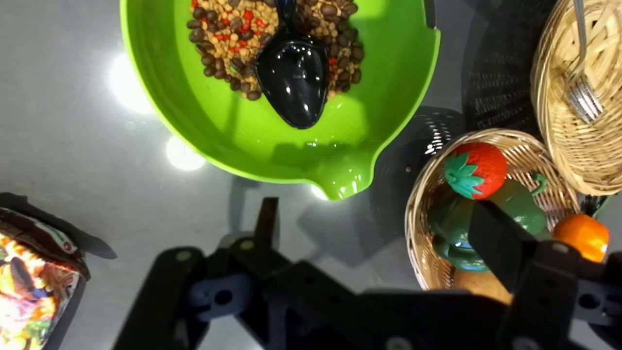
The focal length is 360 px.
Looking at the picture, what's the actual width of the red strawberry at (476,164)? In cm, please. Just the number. 4.5
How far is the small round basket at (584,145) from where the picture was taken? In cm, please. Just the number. 34.6
